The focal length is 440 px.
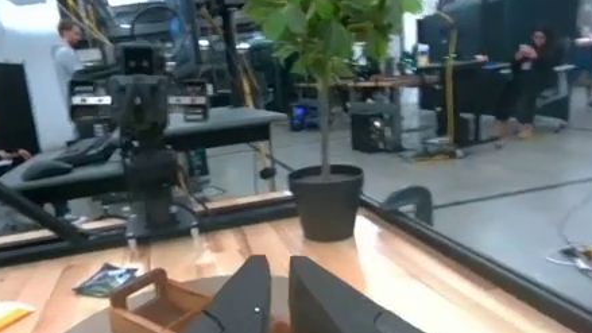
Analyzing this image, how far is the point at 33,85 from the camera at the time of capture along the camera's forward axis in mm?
3892

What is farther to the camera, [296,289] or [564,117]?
[564,117]

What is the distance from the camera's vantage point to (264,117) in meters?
1.179

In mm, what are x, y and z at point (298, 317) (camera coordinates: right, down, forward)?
(0, 33, 95)

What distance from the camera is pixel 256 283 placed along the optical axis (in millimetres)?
84

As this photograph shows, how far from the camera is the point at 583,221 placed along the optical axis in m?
2.816

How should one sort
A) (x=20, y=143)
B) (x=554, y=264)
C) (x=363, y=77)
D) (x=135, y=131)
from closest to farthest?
1. (x=135, y=131)
2. (x=554, y=264)
3. (x=20, y=143)
4. (x=363, y=77)

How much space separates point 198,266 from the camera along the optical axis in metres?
0.616

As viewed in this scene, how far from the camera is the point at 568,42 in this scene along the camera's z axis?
186.35 inches

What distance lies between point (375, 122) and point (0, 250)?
466.6 centimetres

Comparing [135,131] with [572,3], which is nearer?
[135,131]

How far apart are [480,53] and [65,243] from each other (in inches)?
189.94

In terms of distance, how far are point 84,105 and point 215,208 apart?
34.1cm

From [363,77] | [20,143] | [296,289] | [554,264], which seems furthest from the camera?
[363,77]

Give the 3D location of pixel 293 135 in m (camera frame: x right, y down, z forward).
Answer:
(-0.047, -0.346, 5.076)

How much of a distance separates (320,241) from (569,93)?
522.0cm

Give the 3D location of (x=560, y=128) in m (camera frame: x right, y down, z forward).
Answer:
(2.904, -0.401, 5.272)

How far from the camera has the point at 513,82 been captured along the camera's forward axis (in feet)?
15.686

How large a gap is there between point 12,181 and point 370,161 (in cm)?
407.3

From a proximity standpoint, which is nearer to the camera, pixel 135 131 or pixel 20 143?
pixel 135 131

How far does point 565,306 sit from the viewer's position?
439 millimetres

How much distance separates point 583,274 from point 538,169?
1.946 meters

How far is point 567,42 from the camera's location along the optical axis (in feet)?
15.528
